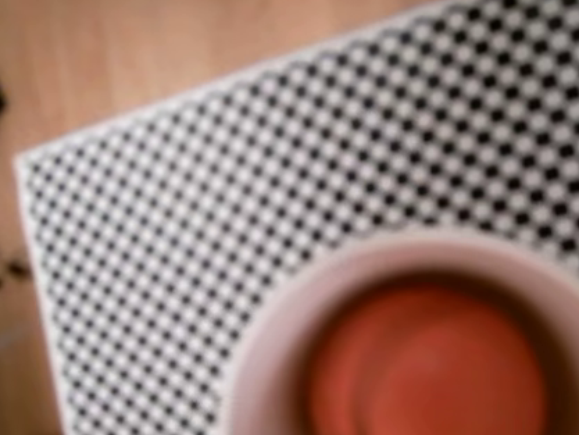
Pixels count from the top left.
(1) Which is closest to the camera between the wooden bench near 150,9 and the spot at pixel 59,157? Answer in a sentence.
Solution: The spot at pixel 59,157 is closest.
(2) If I'm looking through this camera, how far away is the spot at pixel 510,68, in inches? Round it. Answer in a sentence.
Solution: It's about 7 inches away.
(3) how far away is the wooden bench near 150,9 from the spot at pixel 59,157
Measure in inches. Round it. Tell me briefly.
Solution: About 25 inches.
(4) How far would I have to move to get from the spot at pixel 195,238 to the spot at pixel 270,113 in a straight line, in inches? Round it. Answer in a sentence.
Solution: The distance is about 3 inches.
